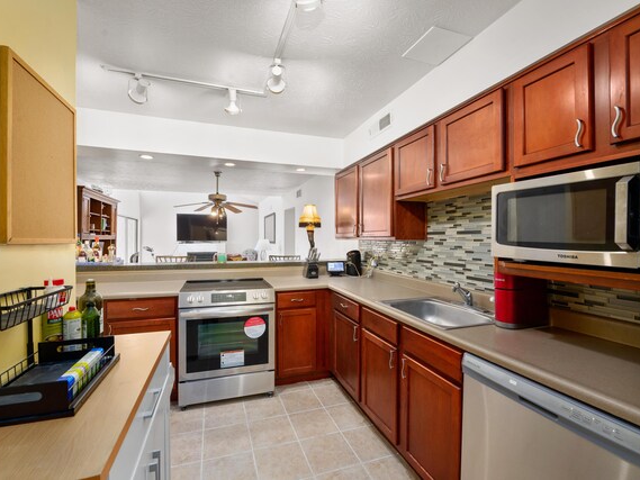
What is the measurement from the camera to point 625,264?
945 millimetres

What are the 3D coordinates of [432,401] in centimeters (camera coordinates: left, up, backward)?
(-53, -77, -146)

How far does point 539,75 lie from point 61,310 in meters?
2.16

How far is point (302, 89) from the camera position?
2.20 meters

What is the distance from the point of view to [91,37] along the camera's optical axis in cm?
160

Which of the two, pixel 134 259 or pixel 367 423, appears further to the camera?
pixel 134 259

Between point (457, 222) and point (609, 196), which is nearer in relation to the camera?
point (609, 196)

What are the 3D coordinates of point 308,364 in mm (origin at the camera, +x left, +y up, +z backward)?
(105, -1091, -2625)

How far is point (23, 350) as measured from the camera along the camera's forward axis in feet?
3.13

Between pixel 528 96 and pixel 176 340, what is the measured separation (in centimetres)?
260

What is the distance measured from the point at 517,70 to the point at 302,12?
3.45 feet

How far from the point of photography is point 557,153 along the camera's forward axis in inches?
48.4

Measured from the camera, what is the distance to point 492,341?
128 cm

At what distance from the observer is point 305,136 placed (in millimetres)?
3088

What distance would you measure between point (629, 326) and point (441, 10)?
1603mm

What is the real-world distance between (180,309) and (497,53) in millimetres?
2519

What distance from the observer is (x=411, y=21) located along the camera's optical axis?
1554 mm

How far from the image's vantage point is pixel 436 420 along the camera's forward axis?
143 centimetres

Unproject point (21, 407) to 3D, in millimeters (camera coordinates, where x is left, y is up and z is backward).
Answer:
(683, -384, -660)

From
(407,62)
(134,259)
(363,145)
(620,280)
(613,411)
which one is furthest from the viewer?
(134,259)

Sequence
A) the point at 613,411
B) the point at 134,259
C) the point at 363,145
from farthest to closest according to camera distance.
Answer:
the point at 134,259 → the point at 363,145 → the point at 613,411

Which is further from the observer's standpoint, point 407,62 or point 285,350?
point 285,350

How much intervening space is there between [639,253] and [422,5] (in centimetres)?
134
